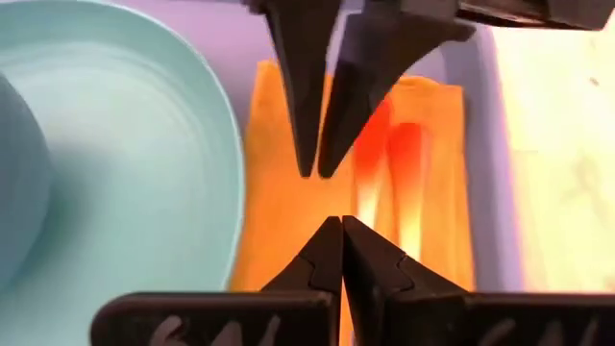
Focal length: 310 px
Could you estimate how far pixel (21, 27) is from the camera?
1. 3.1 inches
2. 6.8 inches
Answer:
2
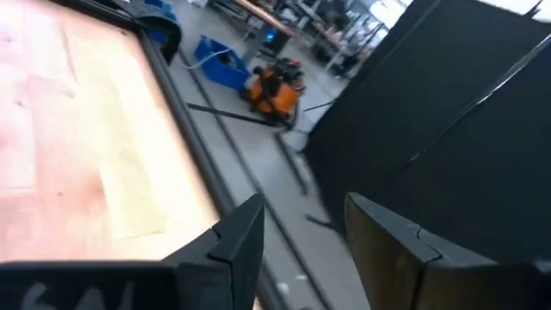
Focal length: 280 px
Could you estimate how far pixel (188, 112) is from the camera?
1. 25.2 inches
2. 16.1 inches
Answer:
2
